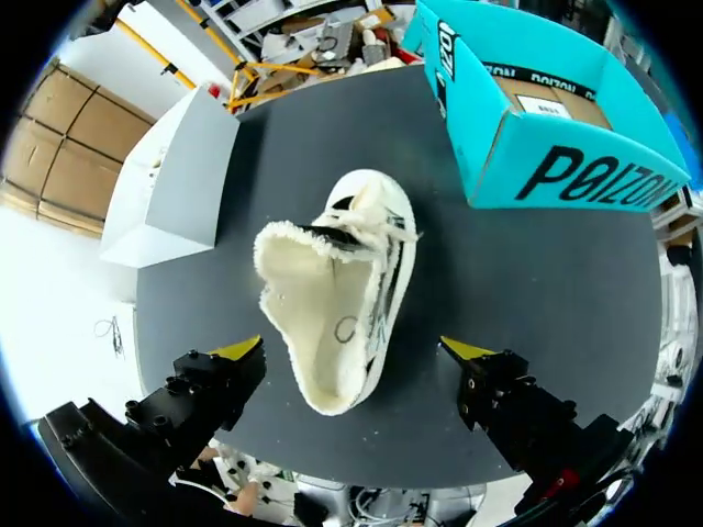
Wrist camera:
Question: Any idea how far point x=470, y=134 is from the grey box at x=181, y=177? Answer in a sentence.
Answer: The distance separating point x=470, y=134 and the grey box at x=181, y=177 is roughly 384 mm.

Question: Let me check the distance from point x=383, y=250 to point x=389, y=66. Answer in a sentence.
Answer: The real-world distance between point x=383, y=250 and point x=389, y=66 is approximately 1346 mm.

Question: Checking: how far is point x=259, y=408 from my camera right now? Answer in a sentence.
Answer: The camera sees point x=259, y=408 at a depth of 264 mm.

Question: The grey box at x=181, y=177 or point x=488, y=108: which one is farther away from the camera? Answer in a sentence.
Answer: Of the grey box at x=181, y=177 and point x=488, y=108, the more distant from the viewpoint is the grey box at x=181, y=177.

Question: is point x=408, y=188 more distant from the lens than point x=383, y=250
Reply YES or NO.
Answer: YES

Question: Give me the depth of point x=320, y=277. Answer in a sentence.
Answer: The camera is separated from point x=320, y=277 by 181 mm.

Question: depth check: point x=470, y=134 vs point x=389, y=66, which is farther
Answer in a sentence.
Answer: Of point x=470, y=134 and point x=389, y=66, the one with the larger depth is point x=389, y=66.

